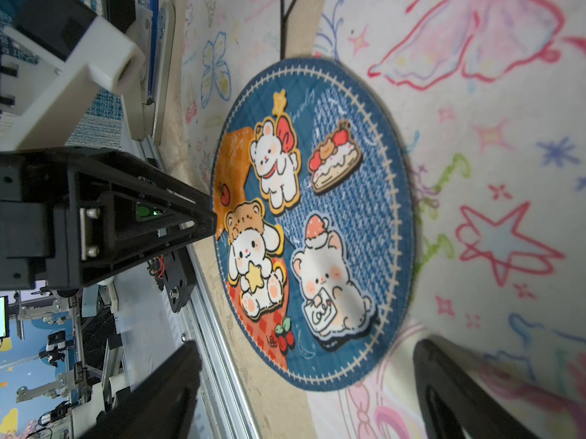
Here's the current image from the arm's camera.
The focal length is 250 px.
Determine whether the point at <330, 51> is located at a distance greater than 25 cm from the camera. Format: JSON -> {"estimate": false}
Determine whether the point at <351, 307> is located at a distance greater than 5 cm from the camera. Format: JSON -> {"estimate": true}
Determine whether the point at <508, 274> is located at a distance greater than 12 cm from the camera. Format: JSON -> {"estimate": false}
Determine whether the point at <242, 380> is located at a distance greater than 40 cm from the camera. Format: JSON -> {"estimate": false}
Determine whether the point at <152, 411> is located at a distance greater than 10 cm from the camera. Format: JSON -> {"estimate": false}
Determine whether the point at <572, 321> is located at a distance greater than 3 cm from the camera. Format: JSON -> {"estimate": true}
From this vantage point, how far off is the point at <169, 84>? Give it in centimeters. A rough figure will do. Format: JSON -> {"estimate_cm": 31}
